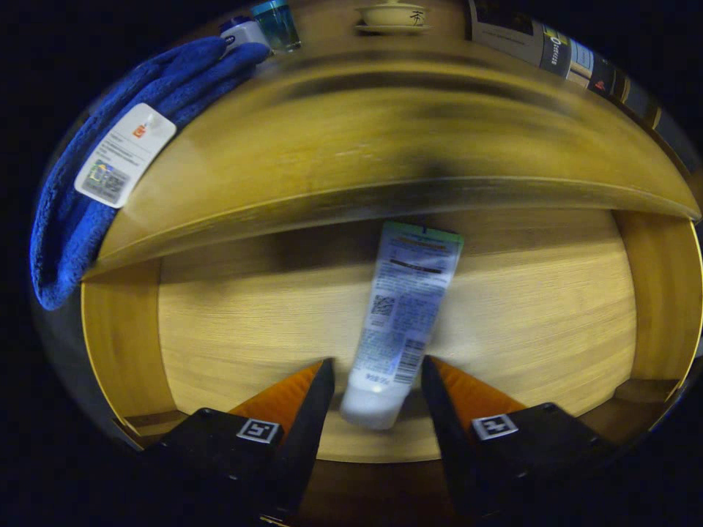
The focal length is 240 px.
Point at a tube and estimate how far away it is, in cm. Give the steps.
Pixel: (406, 322)
Opposite edges: (364, 319), (430, 336)
Span in the image = √((430 − 364)² + (336 − 319)²) = 68 px
Real span ≈ 4.1 cm
Distance from the camera = focal length × real span ÷ span in the image = 240 × 4.1 ÷ 68 = 14.5 cm
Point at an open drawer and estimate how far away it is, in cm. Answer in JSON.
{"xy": [546, 307], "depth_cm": 14.6}
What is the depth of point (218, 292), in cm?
16.0
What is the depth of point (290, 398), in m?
0.09
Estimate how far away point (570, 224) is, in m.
0.16
